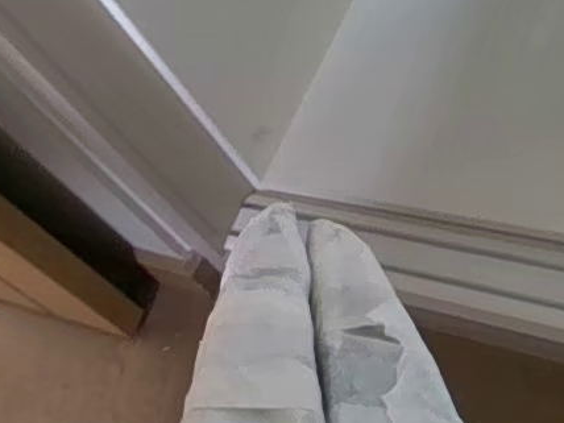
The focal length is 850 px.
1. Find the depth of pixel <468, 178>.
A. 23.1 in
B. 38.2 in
B
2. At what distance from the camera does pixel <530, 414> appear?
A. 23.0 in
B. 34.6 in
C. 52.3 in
B
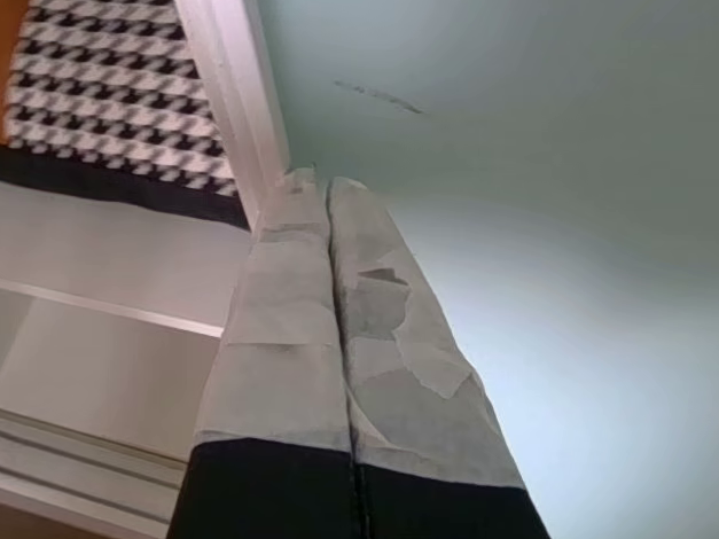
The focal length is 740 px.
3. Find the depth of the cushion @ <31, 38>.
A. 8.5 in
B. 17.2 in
B
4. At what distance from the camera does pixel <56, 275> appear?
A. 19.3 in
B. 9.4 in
A
